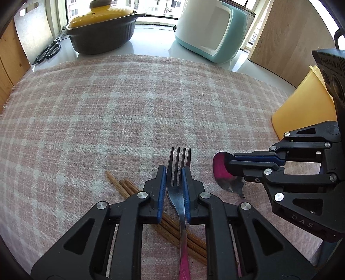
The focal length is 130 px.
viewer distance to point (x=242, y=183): 0.139 metres
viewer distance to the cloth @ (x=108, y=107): 0.150 metres
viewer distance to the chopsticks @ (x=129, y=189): 0.113 metres
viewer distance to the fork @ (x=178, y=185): 0.121 metres
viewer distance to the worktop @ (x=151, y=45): 0.246 metres
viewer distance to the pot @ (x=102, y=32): 0.159 metres
